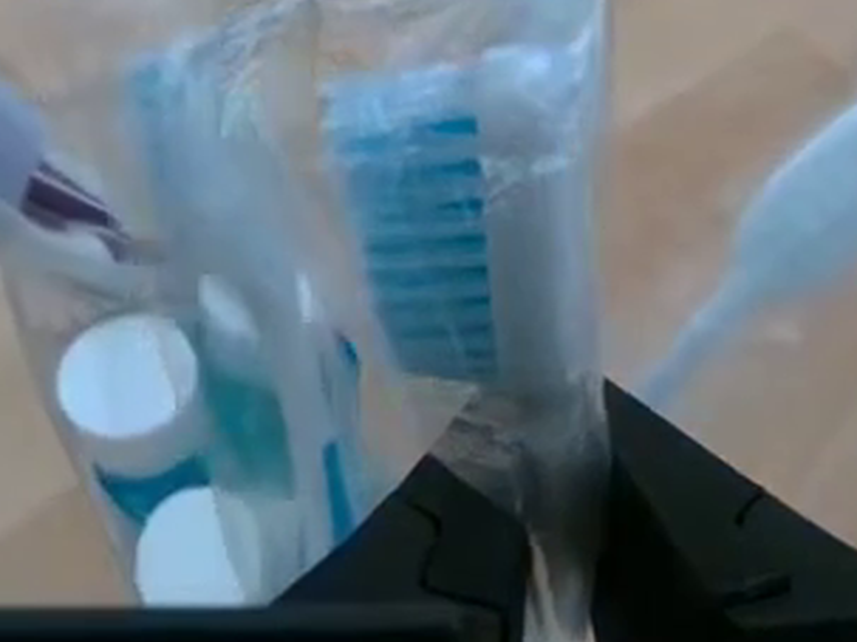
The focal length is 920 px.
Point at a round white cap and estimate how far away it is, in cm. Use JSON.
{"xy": [128, 357], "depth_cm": 15.1}
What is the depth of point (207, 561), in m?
0.145
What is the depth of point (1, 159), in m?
0.099
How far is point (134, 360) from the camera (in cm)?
15.1
